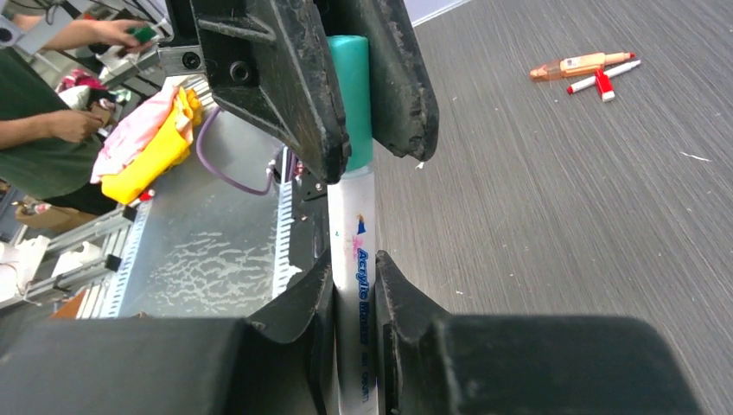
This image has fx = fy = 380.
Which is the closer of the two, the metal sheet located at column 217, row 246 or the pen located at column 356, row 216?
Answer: pen
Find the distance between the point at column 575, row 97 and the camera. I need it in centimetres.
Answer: 46.3
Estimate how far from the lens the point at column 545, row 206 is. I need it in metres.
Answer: 0.412
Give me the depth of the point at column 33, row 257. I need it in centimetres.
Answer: 83.4
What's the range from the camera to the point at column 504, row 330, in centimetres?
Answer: 3.3
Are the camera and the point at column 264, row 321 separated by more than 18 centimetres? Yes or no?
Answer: no
